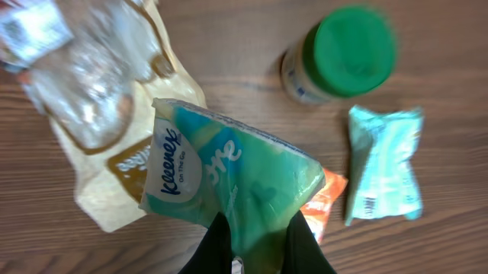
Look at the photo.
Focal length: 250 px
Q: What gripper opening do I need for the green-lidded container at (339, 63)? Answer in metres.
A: 0.059 m
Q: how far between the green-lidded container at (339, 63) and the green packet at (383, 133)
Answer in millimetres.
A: 100 mm
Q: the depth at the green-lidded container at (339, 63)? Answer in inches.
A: 7.0 in
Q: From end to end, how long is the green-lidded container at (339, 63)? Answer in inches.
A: 3.7 in
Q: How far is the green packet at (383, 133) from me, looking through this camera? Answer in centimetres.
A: 23.5 cm
